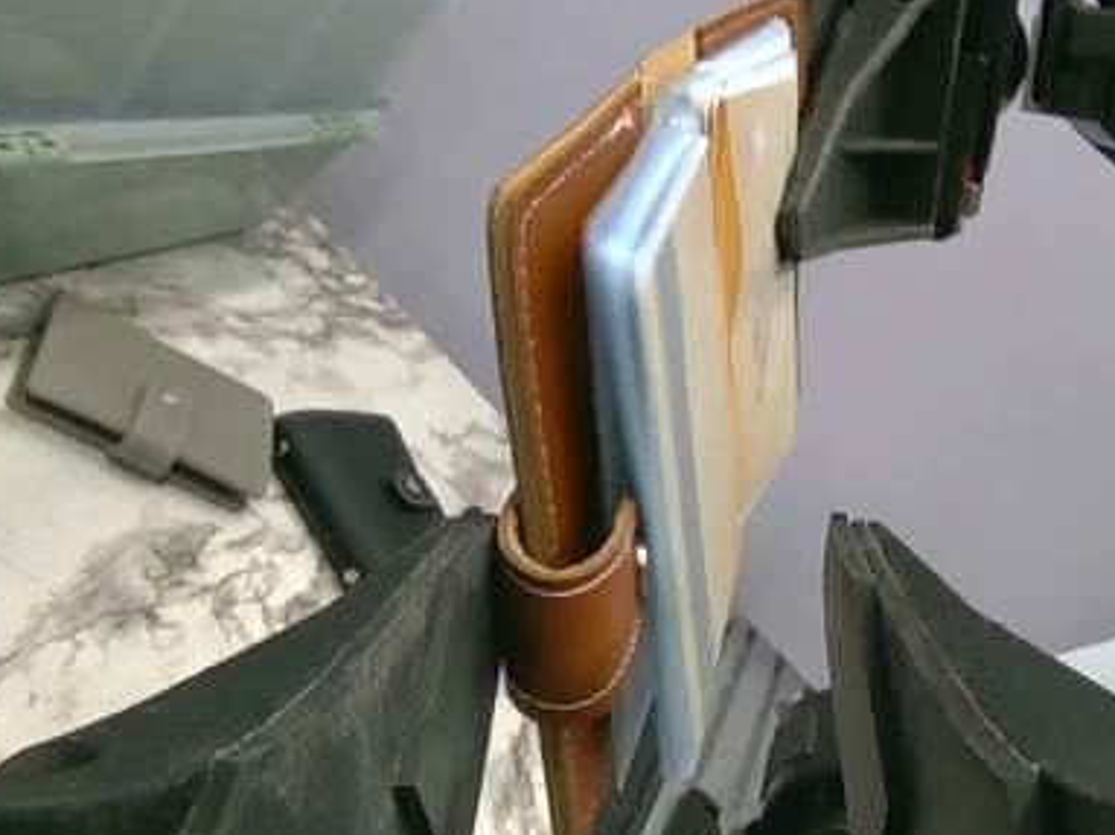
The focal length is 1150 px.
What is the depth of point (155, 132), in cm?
43.6
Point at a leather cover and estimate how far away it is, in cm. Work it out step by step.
Location: (100, 379)
Edge pixels: (34, 345), (268, 468)
Apparent size = sqrt((268 - 34)**2 + (468 - 345)**2) = 264 px
Actual size ~ 10.5 cm
Distance from the camera = focal length * actual size / apparent size = 1150 * 10.5 / 264 = 45.7 cm
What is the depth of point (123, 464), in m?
0.468
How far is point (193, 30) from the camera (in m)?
0.429
